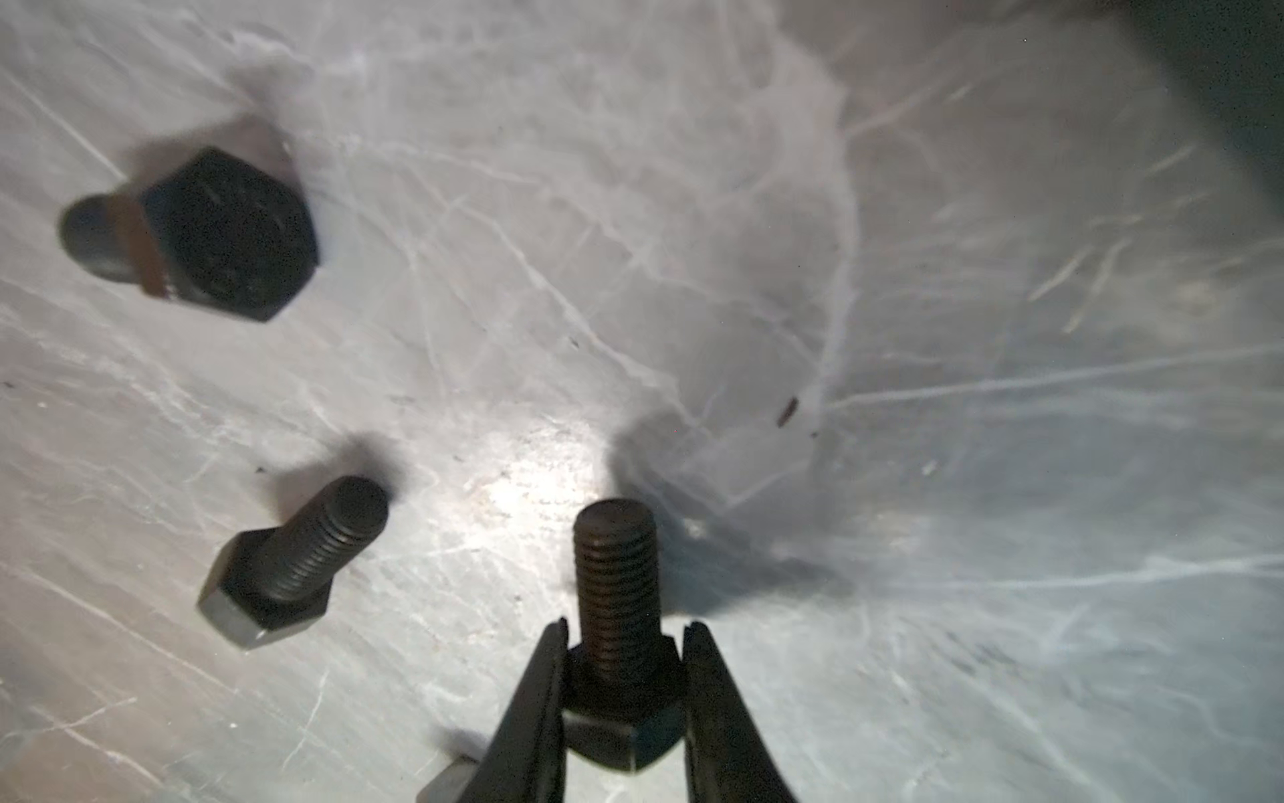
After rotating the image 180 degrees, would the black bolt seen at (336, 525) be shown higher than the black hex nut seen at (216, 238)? Yes.
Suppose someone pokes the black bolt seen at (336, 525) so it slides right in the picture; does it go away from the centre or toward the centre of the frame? Toward the centre.
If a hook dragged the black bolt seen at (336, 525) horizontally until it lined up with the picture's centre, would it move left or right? Right.
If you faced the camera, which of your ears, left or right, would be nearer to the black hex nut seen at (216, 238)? Right.
